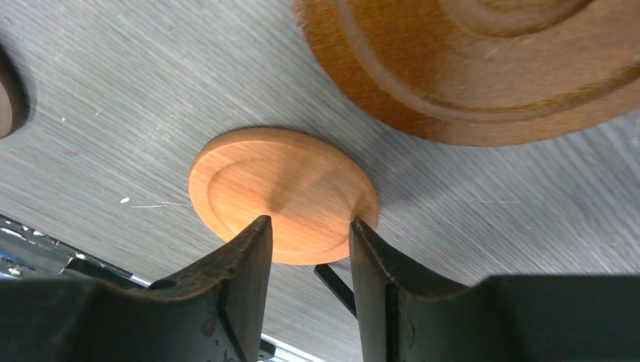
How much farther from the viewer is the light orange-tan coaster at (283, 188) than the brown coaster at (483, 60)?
About 5.6 centimetres.
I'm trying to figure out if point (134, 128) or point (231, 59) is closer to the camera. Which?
Point (231, 59).
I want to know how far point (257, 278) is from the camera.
About 10.7 centimetres.
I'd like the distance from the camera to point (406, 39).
About 8.7 centimetres.
